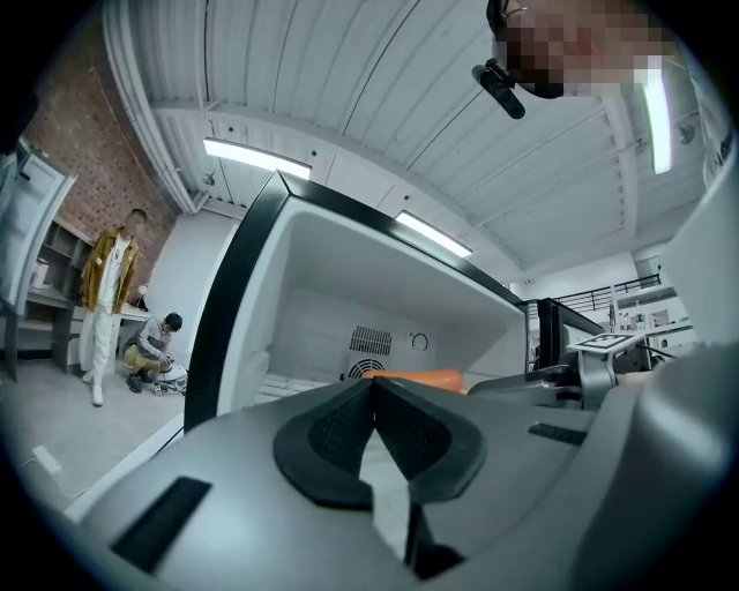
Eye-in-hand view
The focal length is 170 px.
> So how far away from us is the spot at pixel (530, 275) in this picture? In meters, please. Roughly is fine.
2.5m
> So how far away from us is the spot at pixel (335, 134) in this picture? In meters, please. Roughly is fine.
1.2m
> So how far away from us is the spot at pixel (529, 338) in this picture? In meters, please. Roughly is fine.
0.2m
